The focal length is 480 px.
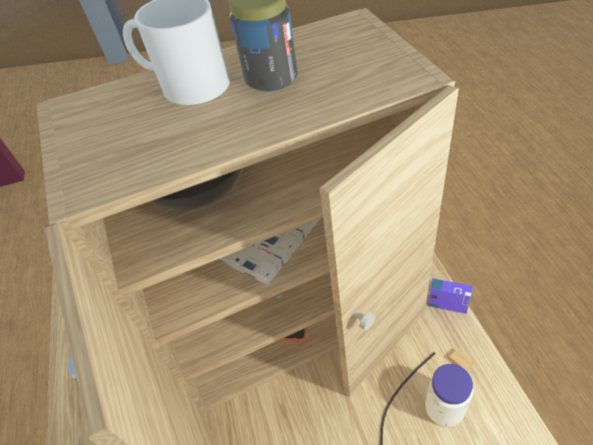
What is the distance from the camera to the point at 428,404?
33.49 inches

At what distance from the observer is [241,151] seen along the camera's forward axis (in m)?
0.562

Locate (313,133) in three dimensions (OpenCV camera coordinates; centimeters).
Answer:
(2.1, -10.6, 57.4)

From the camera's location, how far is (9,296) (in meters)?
2.224

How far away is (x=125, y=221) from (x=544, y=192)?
2103mm

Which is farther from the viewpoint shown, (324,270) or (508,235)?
(508,235)

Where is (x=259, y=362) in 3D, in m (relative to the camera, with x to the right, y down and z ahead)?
(-0.073, 0.281, 0.975)

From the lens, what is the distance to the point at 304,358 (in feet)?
3.174

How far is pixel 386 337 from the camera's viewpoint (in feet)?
2.957

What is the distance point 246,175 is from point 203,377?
18.01 inches

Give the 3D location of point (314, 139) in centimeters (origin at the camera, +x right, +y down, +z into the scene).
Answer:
(2.2, -10.0, 58.0)

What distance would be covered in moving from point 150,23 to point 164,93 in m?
0.085

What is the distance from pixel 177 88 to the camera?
619 mm

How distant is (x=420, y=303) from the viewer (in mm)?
951

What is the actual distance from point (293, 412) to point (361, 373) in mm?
150

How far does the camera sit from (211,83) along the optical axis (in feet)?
2.047

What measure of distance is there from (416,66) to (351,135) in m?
0.167

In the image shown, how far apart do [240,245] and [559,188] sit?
208.4cm

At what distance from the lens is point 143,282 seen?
2.076 ft
